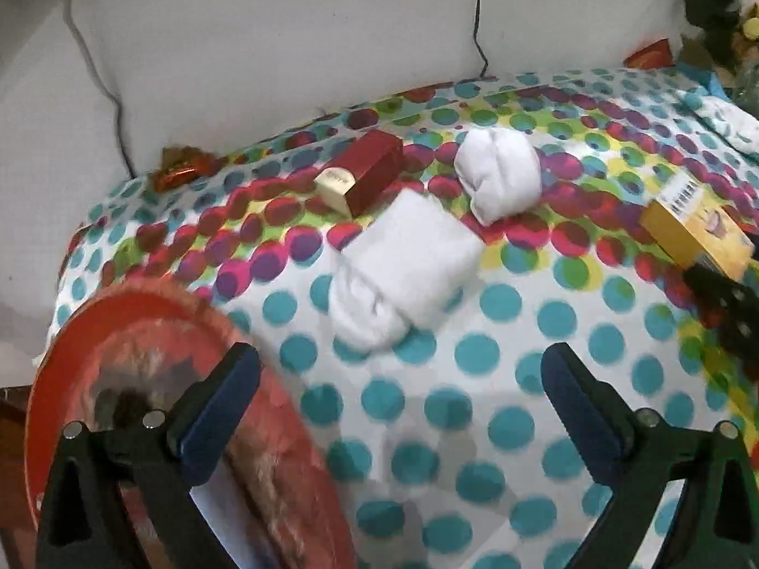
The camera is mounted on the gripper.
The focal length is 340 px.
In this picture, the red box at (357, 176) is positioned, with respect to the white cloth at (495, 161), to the left.
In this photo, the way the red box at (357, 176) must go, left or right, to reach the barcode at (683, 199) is right.
